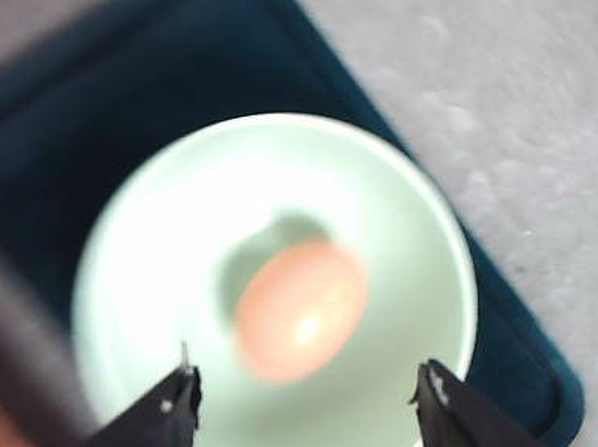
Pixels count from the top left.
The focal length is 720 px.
Q: Check whether the width of the egg located at x=301, y=307 is under 3 cm. True or false?
A: false
